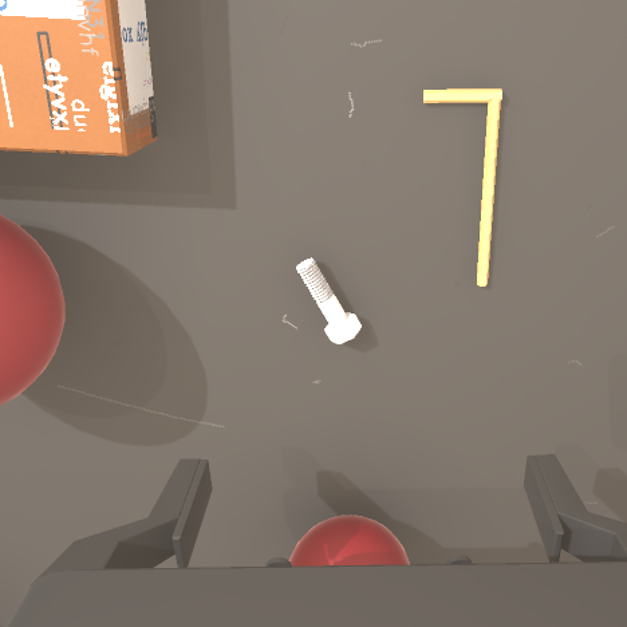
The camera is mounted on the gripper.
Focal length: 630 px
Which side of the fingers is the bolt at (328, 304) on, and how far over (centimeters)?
1.1 centimeters to the left
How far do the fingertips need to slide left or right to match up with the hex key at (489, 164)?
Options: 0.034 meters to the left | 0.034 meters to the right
0.034 meters to the right
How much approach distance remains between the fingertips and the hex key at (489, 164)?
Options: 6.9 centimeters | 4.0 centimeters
4.0 centimeters
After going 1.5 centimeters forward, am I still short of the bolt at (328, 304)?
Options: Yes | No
Yes
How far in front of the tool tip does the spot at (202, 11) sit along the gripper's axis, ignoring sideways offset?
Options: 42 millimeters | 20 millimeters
42 millimeters
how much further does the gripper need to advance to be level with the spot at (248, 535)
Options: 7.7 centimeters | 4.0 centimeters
4.0 centimeters
